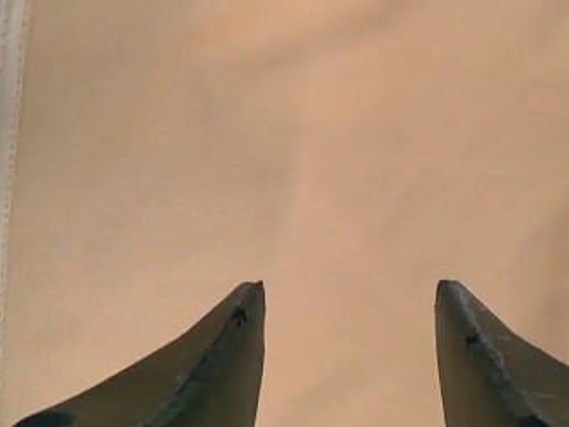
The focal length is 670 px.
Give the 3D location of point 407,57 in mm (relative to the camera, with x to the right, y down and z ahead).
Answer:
(46, -58, 244)

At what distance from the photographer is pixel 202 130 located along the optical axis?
22.5 cm

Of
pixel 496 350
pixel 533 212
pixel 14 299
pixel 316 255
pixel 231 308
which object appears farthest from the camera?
pixel 533 212

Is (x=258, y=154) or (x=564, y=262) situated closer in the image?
(x=258, y=154)

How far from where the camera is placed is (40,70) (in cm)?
20.5

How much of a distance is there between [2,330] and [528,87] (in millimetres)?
212

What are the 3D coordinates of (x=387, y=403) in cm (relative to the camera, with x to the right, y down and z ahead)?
(4.2, 7.8, 27.1)

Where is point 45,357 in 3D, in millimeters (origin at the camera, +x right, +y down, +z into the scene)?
(-76, 46, 223)

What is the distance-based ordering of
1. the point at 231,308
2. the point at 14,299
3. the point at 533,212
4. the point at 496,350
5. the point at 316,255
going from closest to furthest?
the point at 496,350 < the point at 231,308 < the point at 14,299 < the point at 316,255 < the point at 533,212

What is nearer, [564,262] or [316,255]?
[316,255]

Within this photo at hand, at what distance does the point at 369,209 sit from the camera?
25.1 cm

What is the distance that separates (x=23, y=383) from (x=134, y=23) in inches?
4.71

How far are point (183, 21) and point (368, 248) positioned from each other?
10.5cm

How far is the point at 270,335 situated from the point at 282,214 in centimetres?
4.6

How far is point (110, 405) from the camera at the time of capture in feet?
0.27

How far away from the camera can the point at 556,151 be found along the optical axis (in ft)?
0.90

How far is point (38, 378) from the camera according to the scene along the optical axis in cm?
22.4

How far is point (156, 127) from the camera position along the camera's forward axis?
220 millimetres

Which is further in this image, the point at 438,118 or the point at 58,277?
the point at 438,118

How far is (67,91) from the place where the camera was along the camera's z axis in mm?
209

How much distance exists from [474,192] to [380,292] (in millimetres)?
56

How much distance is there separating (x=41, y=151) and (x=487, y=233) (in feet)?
0.56

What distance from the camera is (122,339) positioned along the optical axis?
230mm
